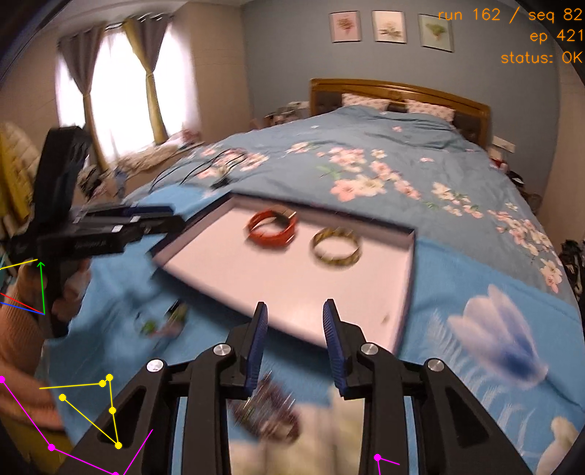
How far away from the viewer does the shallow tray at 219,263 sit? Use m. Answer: Maybe 0.27m.
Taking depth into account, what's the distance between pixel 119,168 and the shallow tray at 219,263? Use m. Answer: I'd say 2.20m.
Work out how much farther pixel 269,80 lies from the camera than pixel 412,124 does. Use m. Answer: Close to 0.78m.
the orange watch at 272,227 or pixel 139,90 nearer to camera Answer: Closer: the orange watch at 272,227
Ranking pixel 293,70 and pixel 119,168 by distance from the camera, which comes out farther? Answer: Pixel 293,70 lies farther out.
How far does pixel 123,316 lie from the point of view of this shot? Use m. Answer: 0.21m or so.
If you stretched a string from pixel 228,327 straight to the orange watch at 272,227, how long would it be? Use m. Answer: Close to 0.17m.
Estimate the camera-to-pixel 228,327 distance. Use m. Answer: The camera is 0.20m from pixel 228,327.
